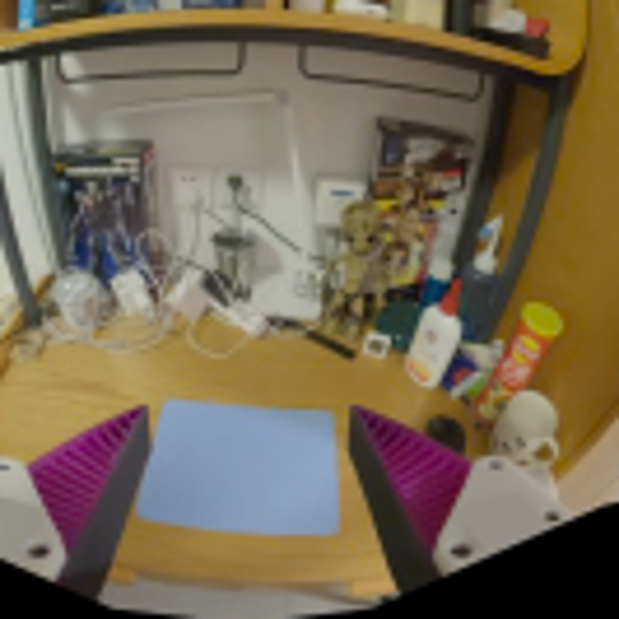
what depth is point (472,146) at
(Unit: inches)
26.1 inches
For point (383,16) and the wooden desk near (25,402), whose distance to the camera is larger?
The wooden desk near (25,402)
What's the distance from my viewpoint to point (95,72)? (Unit: inches)
22.6 inches
Tell me the distance from the viewpoint to point (523,86). (Unit: inches)
23.2 inches
Estimate the distance from the camera to point (193,579). (Unit: inches)
15.9 inches
Straight-line distance, the wooden desk near (25,402) to point (523,86)? (Unit: inches)
41.0 inches
distance from camera to point (151,514)? (Unit: inches)
18.0 inches
